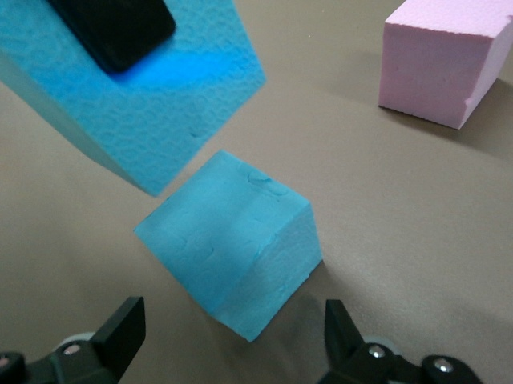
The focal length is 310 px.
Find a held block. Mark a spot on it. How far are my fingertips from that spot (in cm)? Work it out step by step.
Where the fingertips would meet: at (238, 305), depth ≈ 16.4 cm
Held block: at (160, 104), depth ≈ 10.7 cm
Forward = object depth - fingertip depth = 10.7 - 16.4 = -5.7 cm
Right of the fingertips ≈ -2.3 cm
Down from the fingertips ≈ -9.1 cm
Straight-line distance = √(forward² + right² + down²) = √((-5.7)² + (-2.3)² + (-9.1)²) = 11.0 cm
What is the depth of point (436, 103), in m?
0.20
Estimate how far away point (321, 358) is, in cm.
15.1
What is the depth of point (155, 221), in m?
0.14
